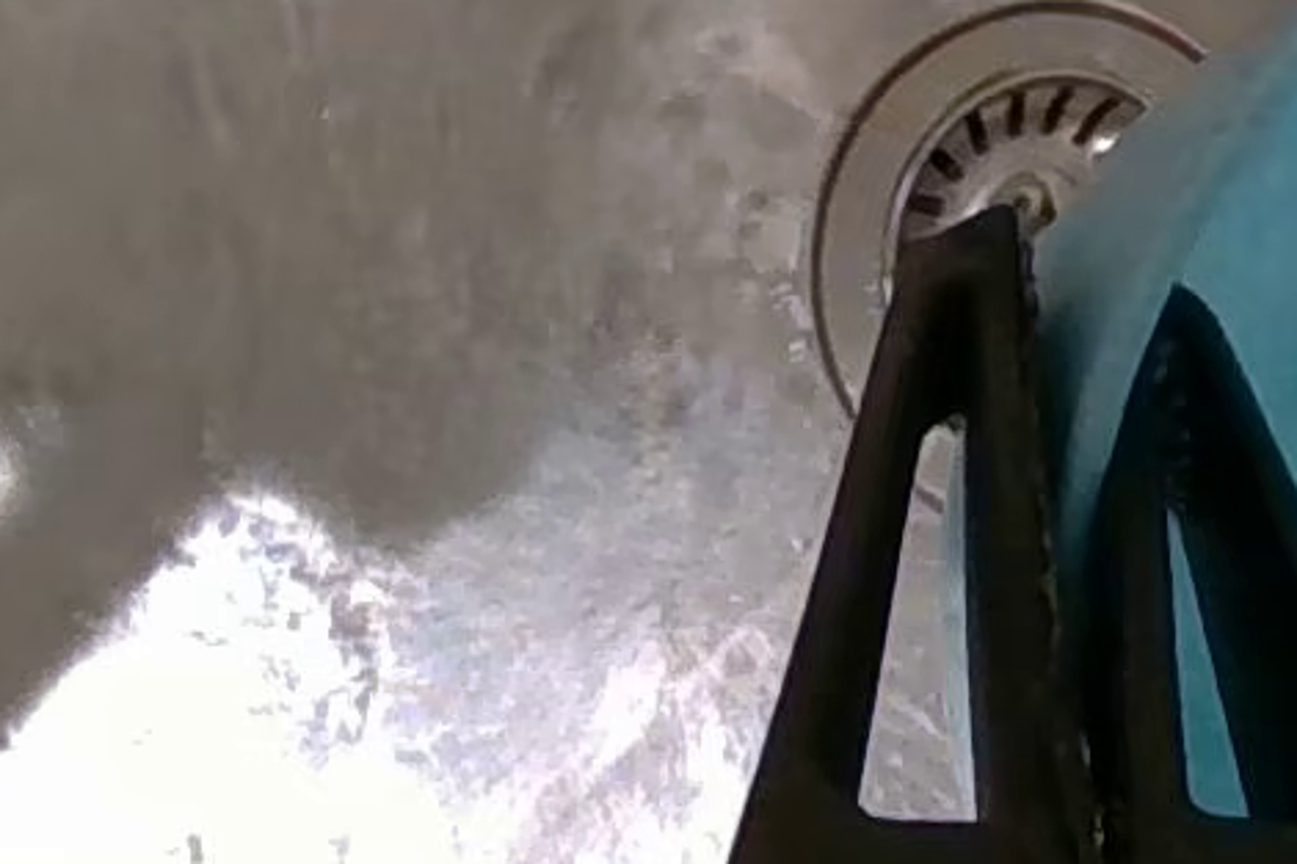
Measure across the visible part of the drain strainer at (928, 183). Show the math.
Real size ≈ 9.2 cm
Edges: (814, 290), (1117, 8)
Apparent size = √((1117 - 814)² + (290 - 8)²) = 414 px
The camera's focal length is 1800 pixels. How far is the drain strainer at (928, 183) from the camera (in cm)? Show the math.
Depth = focal length · real size / apparent size = 1800 · 9.2 / 414 = 40.0 cm
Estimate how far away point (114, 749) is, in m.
0.338
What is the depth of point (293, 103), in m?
0.348
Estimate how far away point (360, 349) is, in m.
0.353
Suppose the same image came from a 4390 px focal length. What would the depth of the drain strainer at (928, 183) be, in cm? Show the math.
Depth = focal length · real size / apparent size = 4390 · 9.2 / 414 = 97.6 cm
